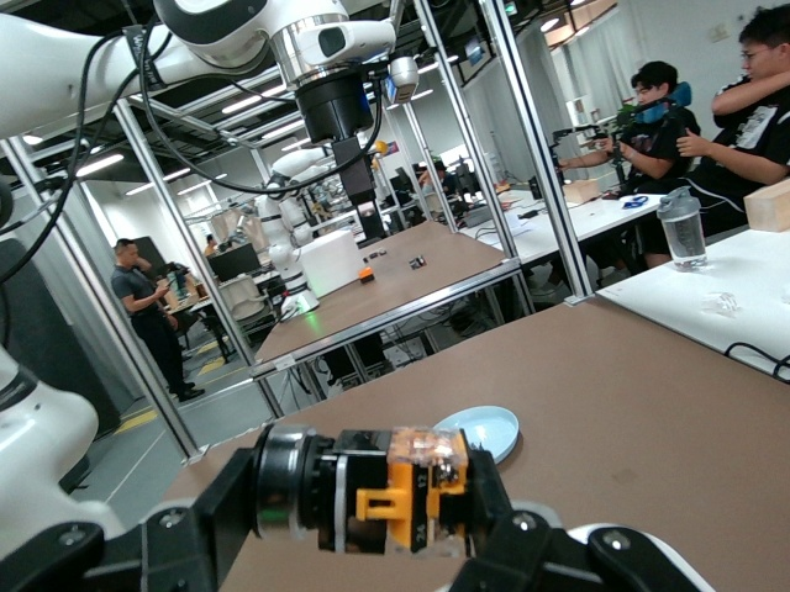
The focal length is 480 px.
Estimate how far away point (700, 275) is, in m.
1.134
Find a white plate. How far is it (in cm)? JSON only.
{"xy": [489, 426], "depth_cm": 87.7}
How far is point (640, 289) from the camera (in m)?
1.203
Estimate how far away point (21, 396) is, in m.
0.527
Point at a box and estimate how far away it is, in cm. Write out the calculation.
Pixel: (769, 202)
Endpoints: (767, 186), (767, 230)
Apparent span = 230 − 186 = 44 px
True span ≈ 11.1 cm
Distance from the camera = focal length × true span / apparent span = 480 × 11.1 / 44 = 121.1 cm
